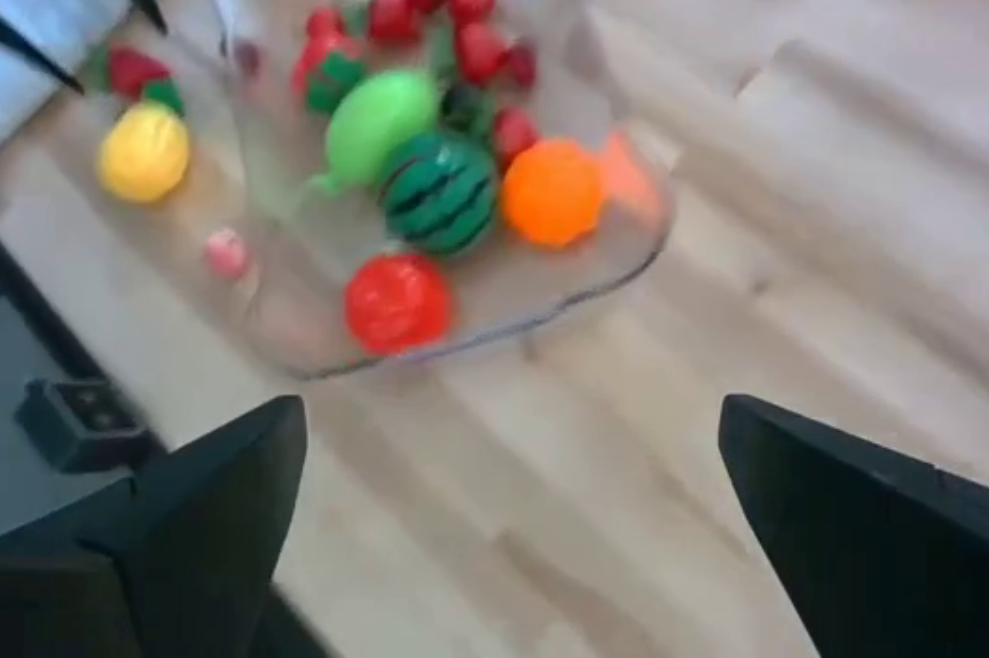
Suppose the red berry at 328,21 gets nudged to the left in the picture; would it end up more centred?
no

Which way should the red berry at 328,21 be pushed to move it toward the nearest side edge of the photo, right or left?
left

